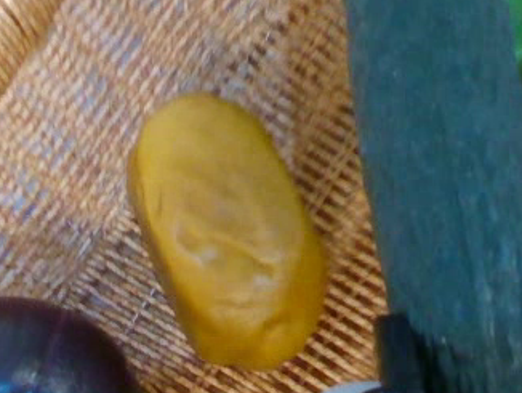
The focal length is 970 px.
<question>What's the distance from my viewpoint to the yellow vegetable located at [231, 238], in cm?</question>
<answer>28.8 centimetres</answer>
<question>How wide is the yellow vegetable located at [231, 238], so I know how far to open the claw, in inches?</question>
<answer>1.9 inches</answer>
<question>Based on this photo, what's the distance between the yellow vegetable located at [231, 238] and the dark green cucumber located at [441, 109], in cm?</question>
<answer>12.5 centimetres</answer>
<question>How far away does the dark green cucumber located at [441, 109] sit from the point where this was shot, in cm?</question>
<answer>17.4 centimetres</answer>
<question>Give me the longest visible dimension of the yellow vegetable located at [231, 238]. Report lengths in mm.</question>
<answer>88 millimetres</answer>
